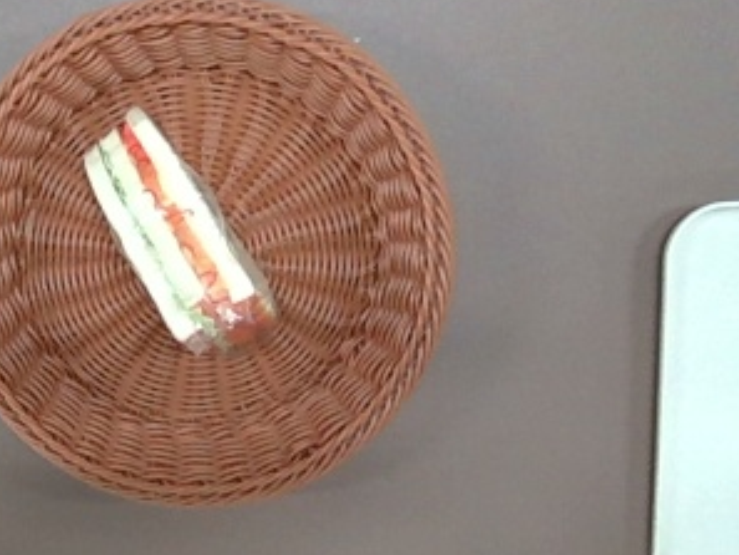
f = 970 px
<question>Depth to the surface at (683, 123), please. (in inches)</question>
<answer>25.2 in or so.</answer>
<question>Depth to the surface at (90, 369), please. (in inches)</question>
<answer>23.0 in or so.</answer>
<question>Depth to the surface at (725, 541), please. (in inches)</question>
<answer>27.0 in or so.</answer>
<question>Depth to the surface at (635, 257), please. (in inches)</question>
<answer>25.5 in or so.</answer>
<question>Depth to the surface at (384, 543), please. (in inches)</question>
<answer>25.5 in or so.</answer>
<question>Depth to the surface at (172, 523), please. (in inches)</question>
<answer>24.5 in or so.</answer>
